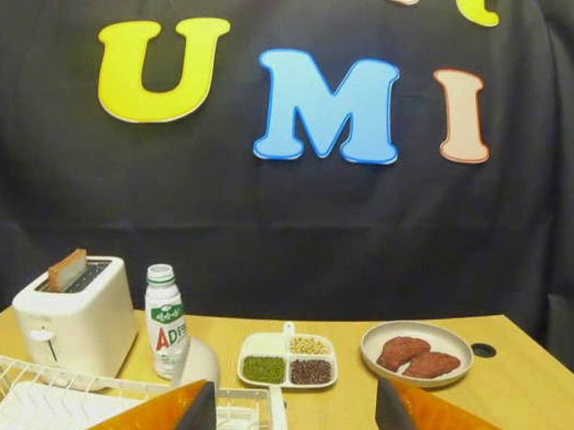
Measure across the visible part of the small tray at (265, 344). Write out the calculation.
True span ≈ 15.4 cm
Edges: (239, 355), (335, 355)
Span in pixels = 335 - 239 = 96 px
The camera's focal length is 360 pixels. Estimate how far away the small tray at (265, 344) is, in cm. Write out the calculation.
Depth = focal length * true span / span in pixels = 360 * 15.4 / 96 = 57.8 cm
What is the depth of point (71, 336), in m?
0.376
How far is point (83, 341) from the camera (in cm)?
38.8
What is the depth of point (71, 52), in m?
0.593
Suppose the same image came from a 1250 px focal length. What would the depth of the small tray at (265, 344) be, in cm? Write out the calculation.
Depth = focal length * true span / span in pixels = 1250 * 15.4 / 96 = 200.5 cm
